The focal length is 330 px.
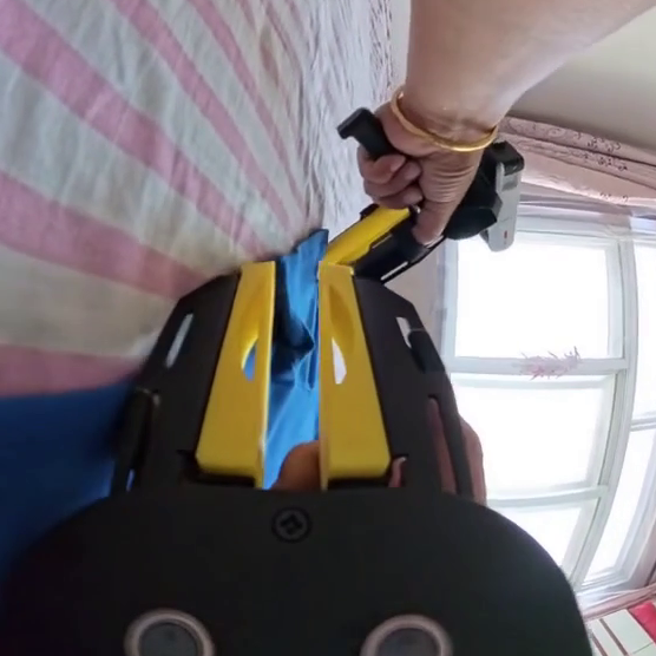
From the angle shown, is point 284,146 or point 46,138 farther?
point 284,146

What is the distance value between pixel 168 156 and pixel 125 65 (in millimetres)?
45

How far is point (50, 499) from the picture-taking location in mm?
76

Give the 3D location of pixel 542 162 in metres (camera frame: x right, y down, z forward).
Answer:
(1.631, -1.137, 1.965)

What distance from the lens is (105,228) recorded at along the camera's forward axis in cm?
9.6

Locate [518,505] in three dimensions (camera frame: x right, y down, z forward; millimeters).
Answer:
(1766, 1695, 2612)

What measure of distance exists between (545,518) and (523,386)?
135.1cm

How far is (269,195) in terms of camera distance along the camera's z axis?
0.821 ft

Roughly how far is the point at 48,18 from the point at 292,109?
257 mm

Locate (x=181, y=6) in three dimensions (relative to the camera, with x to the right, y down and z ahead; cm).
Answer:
(-6.8, -15.0, 9.6)

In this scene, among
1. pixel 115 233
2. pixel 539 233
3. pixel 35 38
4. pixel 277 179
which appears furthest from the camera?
pixel 539 233

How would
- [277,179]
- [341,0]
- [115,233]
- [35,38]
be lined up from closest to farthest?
[35,38], [115,233], [277,179], [341,0]

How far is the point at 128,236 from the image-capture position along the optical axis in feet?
0.35

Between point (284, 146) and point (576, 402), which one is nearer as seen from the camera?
point (284, 146)

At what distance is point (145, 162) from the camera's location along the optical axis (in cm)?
10.8

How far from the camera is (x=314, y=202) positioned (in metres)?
0.41

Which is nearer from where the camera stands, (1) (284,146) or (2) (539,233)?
(1) (284,146)

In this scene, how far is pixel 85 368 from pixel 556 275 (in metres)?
3.27

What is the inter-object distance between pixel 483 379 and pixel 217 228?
2.92 metres

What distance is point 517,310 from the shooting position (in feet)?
8.59

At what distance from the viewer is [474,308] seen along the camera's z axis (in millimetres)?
2682

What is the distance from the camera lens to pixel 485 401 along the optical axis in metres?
2.69

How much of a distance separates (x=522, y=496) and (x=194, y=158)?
3550 mm
